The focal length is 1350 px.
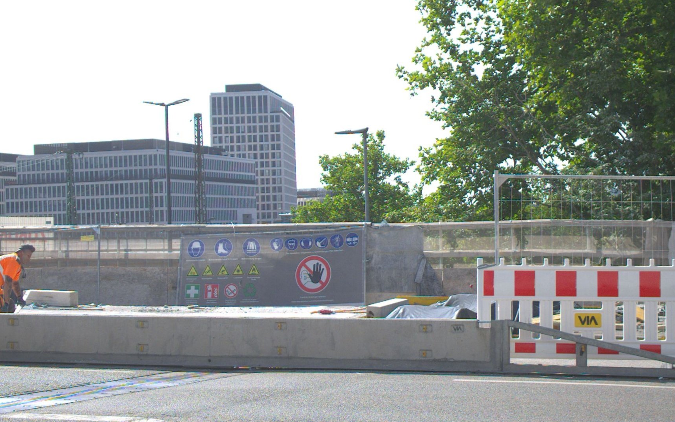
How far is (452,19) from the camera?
29.2 meters

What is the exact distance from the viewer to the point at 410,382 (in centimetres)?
1234

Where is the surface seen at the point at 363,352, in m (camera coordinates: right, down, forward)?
(0.26, 1.40, 13.44)

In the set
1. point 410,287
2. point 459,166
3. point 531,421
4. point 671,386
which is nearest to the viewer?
point 531,421

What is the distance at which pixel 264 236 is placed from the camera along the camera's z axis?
23.8 meters

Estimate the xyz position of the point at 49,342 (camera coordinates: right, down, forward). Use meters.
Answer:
(-3.06, 1.39, 14.36)

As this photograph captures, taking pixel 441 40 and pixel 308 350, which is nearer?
pixel 308 350

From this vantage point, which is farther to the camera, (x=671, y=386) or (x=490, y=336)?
(x=490, y=336)

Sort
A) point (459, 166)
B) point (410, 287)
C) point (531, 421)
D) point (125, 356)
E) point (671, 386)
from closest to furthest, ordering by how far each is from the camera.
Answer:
point (531, 421), point (671, 386), point (125, 356), point (410, 287), point (459, 166)

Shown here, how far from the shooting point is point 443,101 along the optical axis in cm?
2850

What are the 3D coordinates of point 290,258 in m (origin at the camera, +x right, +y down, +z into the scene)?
(-0.83, 0.82, 23.65)

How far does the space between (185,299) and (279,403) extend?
13.6 metres

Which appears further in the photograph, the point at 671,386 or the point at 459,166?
the point at 459,166

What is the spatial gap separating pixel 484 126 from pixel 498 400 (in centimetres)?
1564

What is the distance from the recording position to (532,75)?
27.7 metres

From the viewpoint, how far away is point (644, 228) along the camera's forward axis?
22.3m

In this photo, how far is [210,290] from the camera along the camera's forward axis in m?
24.0

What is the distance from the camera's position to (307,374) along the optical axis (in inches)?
516

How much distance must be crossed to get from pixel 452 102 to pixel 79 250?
858cm

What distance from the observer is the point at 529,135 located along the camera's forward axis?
26205 mm

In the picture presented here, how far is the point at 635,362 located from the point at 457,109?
41.1 ft

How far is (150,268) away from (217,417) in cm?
1453

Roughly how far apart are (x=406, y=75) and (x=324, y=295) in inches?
273
